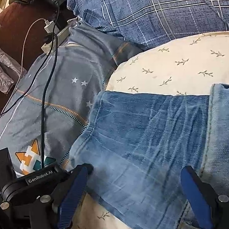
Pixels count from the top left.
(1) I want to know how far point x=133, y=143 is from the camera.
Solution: Approximately 21.6 centimeters.
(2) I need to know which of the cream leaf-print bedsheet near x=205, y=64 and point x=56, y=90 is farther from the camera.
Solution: Point x=56, y=90.
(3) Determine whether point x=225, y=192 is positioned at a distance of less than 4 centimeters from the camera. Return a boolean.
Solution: False
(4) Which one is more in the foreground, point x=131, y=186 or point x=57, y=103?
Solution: Point x=131, y=186.
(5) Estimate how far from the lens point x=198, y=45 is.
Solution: Approximately 24.1 centimeters.
